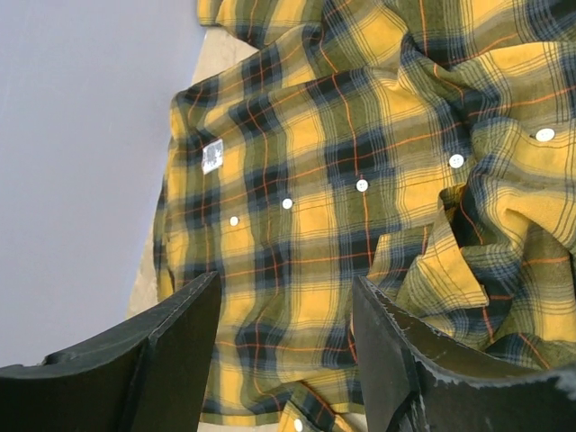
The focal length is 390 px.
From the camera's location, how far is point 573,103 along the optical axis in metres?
0.28

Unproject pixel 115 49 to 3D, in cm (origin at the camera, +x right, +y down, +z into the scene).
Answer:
(-25.9, -25.0, 59.2)

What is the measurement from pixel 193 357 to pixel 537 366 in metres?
0.26

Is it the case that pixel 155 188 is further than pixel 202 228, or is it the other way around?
pixel 155 188

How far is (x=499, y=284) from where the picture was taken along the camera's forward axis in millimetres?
239

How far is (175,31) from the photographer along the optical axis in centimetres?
65.2

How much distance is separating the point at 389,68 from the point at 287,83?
16.7cm

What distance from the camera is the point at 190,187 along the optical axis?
0.62 metres

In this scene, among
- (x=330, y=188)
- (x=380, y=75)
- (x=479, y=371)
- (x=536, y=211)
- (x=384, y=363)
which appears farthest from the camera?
(x=330, y=188)

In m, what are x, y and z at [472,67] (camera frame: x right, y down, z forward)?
(0.157, -0.127, 0.323)

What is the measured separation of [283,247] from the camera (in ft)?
1.50

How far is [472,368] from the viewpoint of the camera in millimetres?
63

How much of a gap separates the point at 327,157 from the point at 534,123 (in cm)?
21.1

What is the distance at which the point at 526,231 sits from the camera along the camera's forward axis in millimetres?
221

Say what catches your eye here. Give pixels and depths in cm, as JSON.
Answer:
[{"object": "shirt", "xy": [386, 171], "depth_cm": 40.0}]

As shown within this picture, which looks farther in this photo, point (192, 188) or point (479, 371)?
point (192, 188)

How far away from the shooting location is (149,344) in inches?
3.22

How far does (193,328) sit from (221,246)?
441 millimetres
